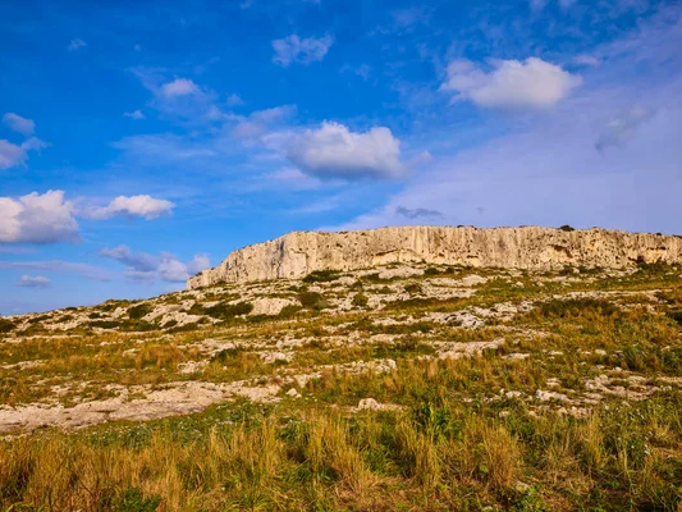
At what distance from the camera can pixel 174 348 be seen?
21666 mm

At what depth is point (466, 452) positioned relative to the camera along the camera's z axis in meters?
5.71

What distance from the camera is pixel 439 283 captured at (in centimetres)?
5053

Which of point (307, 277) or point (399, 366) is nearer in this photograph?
point (399, 366)

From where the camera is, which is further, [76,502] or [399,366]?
[399,366]

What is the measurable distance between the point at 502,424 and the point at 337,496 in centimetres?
387

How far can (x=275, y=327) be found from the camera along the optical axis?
2986cm

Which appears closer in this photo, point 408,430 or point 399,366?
point 408,430

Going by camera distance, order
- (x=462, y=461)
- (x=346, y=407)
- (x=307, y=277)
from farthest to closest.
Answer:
(x=307, y=277), (x=346, y=407), (x=462, y=461)

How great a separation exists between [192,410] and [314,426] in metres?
6.82

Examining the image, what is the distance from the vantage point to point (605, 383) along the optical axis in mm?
11313

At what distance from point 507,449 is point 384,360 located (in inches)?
429

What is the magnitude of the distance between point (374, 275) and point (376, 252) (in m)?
17.0

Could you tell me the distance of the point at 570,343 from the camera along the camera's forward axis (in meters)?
16.2

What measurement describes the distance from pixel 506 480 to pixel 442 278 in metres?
51.7

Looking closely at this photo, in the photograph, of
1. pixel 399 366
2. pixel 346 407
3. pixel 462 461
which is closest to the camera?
pixel 462 461

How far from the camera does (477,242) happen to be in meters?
78.8

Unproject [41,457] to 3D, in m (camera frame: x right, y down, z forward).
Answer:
(-4.07, 2.74, 5.20)

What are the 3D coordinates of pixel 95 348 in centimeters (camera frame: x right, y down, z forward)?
(-1602, 607, 2499)

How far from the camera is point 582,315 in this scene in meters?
21.4

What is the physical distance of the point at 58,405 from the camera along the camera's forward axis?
1300 cm

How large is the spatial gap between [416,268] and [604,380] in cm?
5556

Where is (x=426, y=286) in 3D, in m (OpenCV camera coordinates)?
(10.51, 3.75, 47.95)
